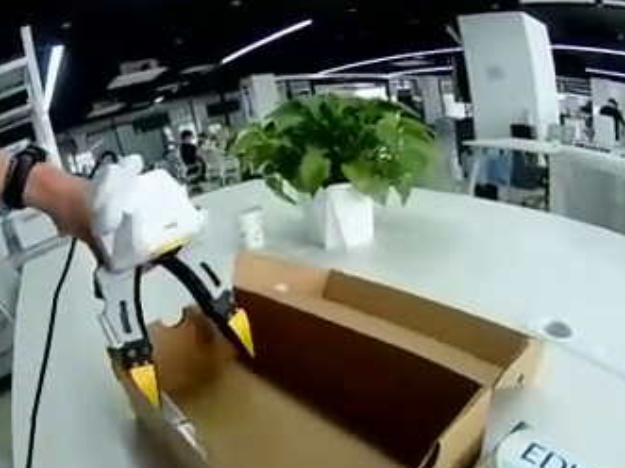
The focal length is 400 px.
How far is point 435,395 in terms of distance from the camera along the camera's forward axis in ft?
0.83

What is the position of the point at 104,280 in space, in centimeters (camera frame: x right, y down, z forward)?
(-16.1, 3.0, 28.0)

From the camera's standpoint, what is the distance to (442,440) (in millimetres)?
181

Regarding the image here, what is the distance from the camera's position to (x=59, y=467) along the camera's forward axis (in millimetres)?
276

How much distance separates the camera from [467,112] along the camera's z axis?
548.2 cm

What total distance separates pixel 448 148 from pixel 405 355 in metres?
5.95

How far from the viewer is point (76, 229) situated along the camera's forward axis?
11.71 inches

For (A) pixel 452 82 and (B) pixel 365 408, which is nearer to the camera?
(B) pixel 365 408

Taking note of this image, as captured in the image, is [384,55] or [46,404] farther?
[384,55]

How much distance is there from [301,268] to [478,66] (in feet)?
18.60

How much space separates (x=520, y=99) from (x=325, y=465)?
18.573 feet

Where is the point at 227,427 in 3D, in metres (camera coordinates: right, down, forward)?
(-0.074, 0.172, 0.320)

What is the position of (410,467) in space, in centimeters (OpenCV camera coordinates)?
(8.1, 16.9, 25.8)

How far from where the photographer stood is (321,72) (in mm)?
6309

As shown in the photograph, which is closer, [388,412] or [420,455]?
[420,455]

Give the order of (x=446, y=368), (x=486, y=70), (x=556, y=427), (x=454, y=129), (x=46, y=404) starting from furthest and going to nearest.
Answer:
(x=454, y=129)
(x=486, y=70)
(x=46, y=404)
(x=556, y=427)
(x=446, y=368)

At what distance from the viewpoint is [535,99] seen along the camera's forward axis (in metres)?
4.54

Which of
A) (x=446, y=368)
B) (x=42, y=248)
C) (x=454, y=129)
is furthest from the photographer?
(x=454, y=129)

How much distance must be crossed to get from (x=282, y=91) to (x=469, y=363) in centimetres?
650.5

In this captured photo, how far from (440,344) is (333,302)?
15.8cm

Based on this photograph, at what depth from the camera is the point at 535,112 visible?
459.3cm

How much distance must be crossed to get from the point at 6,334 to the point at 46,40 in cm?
310.2

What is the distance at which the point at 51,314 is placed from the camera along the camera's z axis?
650 mm
